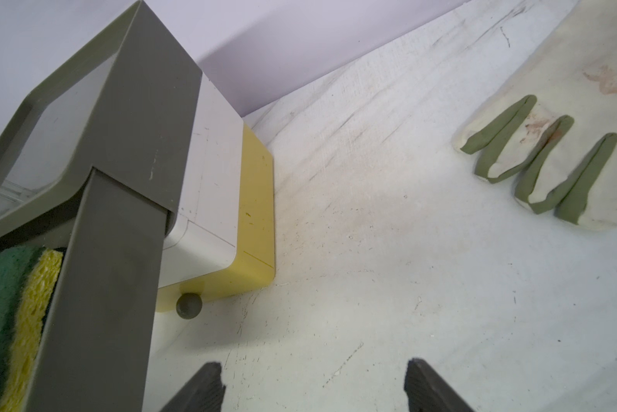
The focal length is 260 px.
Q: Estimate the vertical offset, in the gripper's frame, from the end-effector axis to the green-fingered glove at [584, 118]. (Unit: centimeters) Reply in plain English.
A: For the arm to point straight at the green-fingered glove at [584, 118], its up/down shift in gripper coordinates is 6.4 centimeters up.
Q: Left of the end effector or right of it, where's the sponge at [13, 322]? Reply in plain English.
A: The sponge at [13, 322] lies to the gripper's left.
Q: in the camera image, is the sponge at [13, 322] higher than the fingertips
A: Yes.
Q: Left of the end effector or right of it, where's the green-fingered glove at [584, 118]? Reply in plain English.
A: The green-fingered glove at [584, 118] lies to the gripper's right.
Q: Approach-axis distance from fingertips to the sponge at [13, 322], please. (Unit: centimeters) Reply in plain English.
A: The fingertips would come level with the sponge at [13, 322] after a forward move of 6.2 centimeters.
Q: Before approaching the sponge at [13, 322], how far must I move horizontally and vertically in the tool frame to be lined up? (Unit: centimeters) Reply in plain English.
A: In the gripper's own frame, pointing the fingers straight at the sponge at [13, 322] calls for a shift of 19.6 centimeters left and 4.1 centimeters down.
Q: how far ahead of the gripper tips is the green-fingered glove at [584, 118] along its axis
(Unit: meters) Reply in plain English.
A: The remaining forward travel before the fingers are even with the green-fingered glove at [584, 118] is 0.189 meters.
